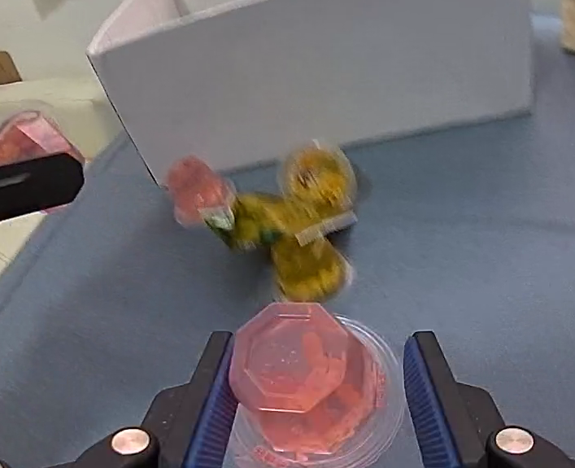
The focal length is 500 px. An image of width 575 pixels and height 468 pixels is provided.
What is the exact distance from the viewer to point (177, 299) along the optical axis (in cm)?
29.1

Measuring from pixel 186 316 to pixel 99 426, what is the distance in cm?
8.1

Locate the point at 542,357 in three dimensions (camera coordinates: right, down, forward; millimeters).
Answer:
(114, 57, 200)

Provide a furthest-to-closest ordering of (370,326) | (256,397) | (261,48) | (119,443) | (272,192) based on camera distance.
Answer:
(272,192) → (261,48) → (370,326) → (256,397) → (119,443)

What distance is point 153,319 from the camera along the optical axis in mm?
286

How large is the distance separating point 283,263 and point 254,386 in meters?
0.16

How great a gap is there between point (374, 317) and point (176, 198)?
160mm

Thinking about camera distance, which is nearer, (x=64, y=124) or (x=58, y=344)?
(x=58, y=344)

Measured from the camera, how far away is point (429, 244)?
265mm

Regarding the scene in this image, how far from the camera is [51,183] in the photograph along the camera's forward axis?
15.8 cm

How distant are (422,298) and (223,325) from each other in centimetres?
10.7

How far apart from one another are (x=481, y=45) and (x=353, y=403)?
0.843ft

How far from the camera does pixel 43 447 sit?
24.1 cm

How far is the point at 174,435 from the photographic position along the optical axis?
0.274 feet

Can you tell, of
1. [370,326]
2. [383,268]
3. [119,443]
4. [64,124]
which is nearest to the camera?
[119,443]

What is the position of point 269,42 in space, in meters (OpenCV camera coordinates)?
(-0.012, -0.116, 0.289)

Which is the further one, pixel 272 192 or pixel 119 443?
pixel 272 192

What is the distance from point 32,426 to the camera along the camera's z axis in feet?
0.83

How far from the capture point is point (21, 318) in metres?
0.32

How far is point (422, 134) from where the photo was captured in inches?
13.03

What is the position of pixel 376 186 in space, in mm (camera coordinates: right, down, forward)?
(55, -29, 309)

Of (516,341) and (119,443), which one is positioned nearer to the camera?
(119,443)

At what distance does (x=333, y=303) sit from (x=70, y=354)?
166mm
